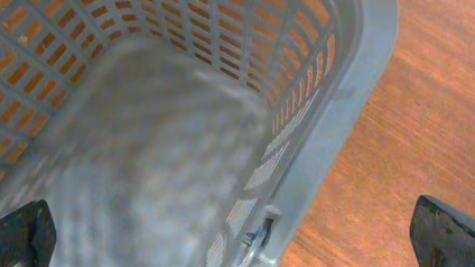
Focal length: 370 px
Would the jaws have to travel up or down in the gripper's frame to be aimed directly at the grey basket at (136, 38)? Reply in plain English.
For pointing at the grey basket at (136, 38), the required vertical shift in the gripper's frame is down.

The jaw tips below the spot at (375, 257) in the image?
No.

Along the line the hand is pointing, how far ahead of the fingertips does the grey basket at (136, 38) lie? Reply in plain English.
Depth-wise, along the approach, the grey basket at (136, 38) lies in front of the fingers by 37.6 centimeters.

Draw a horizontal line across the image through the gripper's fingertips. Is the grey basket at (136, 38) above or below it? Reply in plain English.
In the image, the grey basket at (136, 38) is above the gripper's fingertips.

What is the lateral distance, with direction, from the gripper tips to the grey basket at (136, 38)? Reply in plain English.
The side offset from the fingertips to the grey basket at (136, 38) works out to 12.8 centimeters left.

